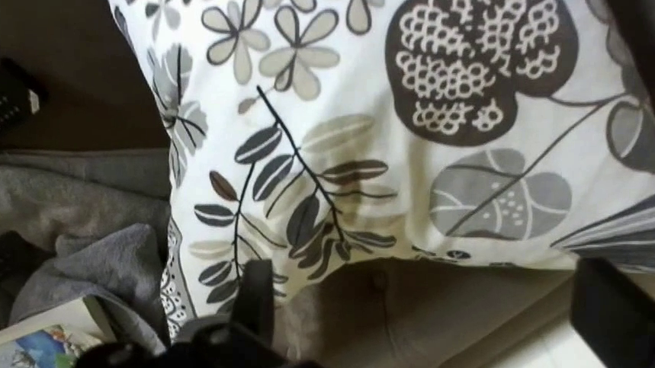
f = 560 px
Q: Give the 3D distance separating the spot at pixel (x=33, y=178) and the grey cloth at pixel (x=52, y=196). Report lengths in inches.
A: 1.2
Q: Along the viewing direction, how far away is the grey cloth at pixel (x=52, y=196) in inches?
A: 25.7
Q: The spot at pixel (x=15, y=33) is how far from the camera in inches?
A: 21.3
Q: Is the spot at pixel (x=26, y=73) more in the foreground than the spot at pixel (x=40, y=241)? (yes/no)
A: Yes
